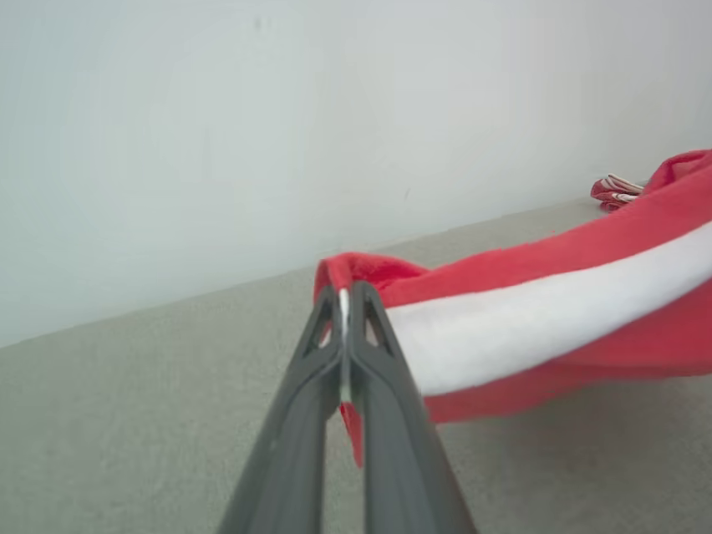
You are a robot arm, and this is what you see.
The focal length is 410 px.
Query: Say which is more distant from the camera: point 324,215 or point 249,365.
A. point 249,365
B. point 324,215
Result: B
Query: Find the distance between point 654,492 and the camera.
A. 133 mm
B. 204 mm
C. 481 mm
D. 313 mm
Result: B
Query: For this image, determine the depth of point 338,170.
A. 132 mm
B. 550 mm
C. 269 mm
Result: B
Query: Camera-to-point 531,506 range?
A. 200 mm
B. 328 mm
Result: A
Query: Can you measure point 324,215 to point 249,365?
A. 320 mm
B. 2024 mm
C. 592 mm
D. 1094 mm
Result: A
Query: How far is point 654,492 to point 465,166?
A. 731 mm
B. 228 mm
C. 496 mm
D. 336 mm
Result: C
